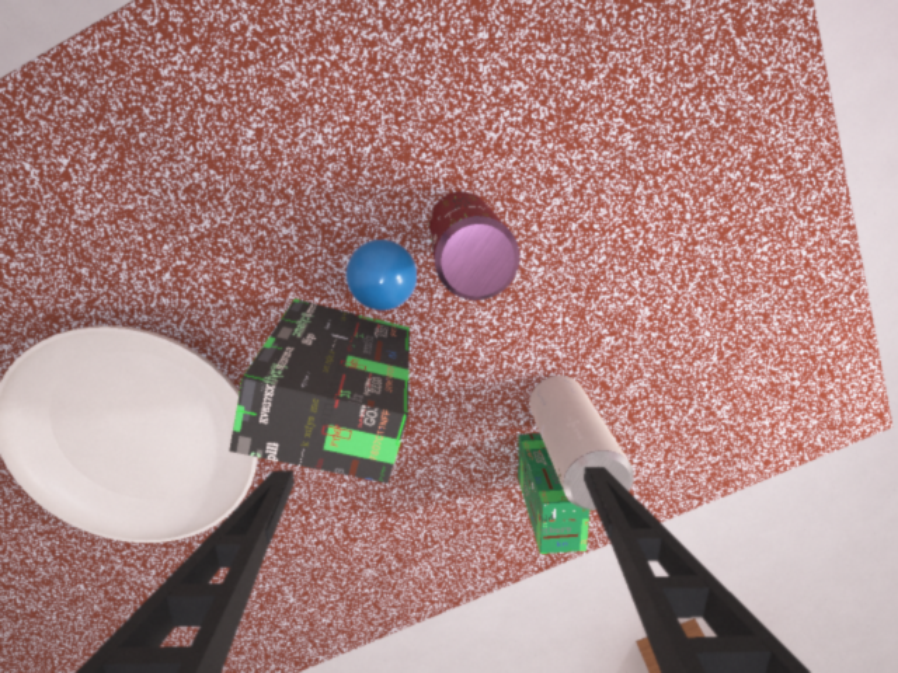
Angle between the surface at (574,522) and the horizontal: 0 degrees
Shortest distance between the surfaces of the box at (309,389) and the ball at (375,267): 2cm
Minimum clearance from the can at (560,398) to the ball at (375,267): 15cm
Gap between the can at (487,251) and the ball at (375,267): 2cm
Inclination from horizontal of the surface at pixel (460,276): 0 degrees
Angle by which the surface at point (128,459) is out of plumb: 90 degrees
